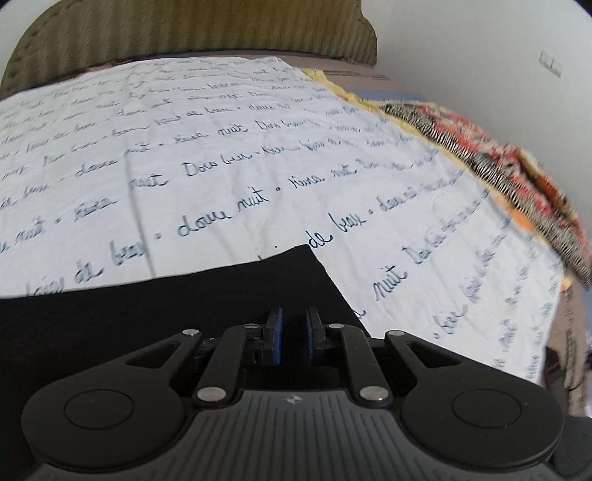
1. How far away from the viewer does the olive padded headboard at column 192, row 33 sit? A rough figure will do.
I'd estimate 79 cm.
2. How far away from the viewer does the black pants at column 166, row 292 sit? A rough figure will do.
I'd estimate 17 cm.
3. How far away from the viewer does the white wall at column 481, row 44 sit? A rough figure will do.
I'd estimate 105 cm.
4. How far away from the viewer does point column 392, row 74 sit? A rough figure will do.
I'd estimate 162 cm.
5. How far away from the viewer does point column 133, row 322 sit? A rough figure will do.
I'd estimate 15 cm.
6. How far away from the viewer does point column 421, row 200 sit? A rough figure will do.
I'd estimate 34 cm.
